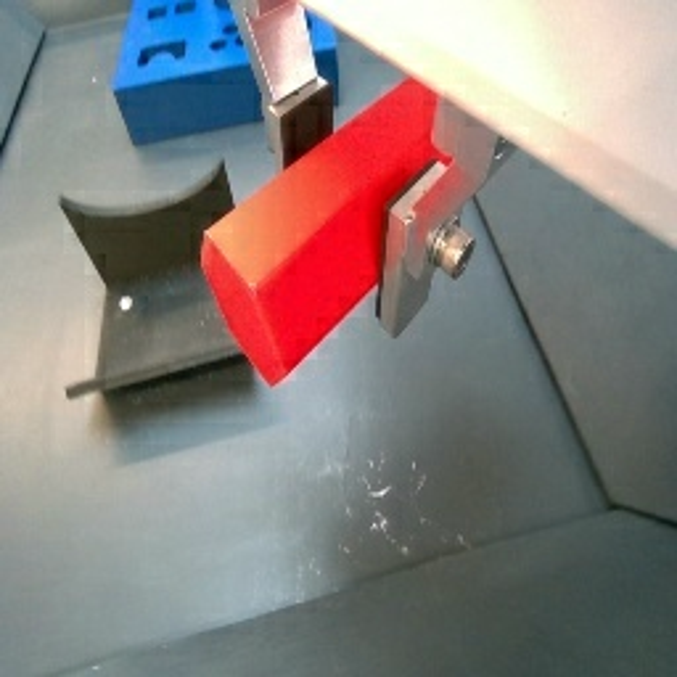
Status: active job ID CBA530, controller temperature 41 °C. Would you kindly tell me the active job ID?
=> The active job ID is CBA530.
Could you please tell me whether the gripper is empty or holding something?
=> Holding something
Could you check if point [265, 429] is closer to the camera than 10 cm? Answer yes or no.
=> No.
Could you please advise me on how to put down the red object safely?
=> Lower it gently onto a clear, flat part of the surface before opening the gripper fingers.
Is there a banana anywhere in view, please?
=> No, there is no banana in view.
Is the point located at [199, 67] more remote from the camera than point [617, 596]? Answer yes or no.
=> Yes.
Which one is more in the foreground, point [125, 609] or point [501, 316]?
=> Point [125, 609].
